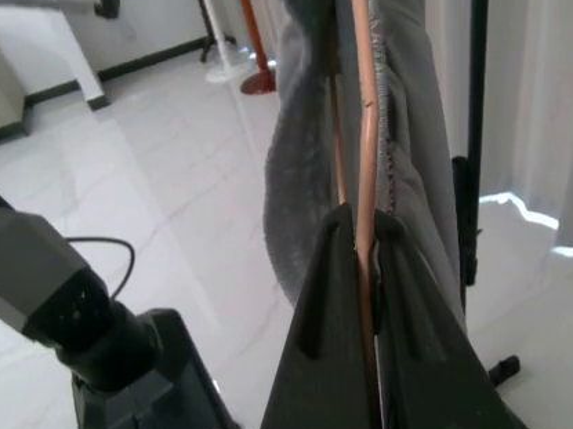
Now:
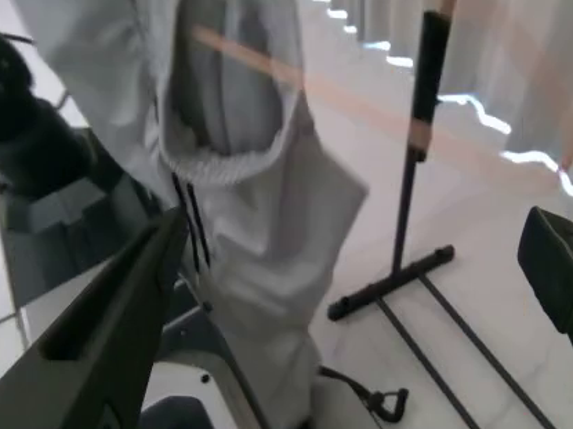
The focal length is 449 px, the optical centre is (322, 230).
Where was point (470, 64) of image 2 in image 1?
[504, 164]
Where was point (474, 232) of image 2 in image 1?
[539, 338]
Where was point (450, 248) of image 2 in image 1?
[515, 359]
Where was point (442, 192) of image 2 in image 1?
[497, 296]
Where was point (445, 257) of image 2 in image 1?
[510, 369]
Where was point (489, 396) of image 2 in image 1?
out of view
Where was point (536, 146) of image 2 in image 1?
out of view
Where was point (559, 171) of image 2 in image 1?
out of view
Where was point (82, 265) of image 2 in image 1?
out of view
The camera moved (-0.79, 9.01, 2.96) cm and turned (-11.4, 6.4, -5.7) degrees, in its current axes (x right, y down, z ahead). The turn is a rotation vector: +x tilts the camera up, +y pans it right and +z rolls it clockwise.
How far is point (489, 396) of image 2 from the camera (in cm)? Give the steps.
Match in image 1: out of view, so can't triangulate
Depth ≈ 102.9 cm
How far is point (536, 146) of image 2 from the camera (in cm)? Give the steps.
Match in image 1: out of view, so can't triangulate
Depth ≈ 146.9 cm
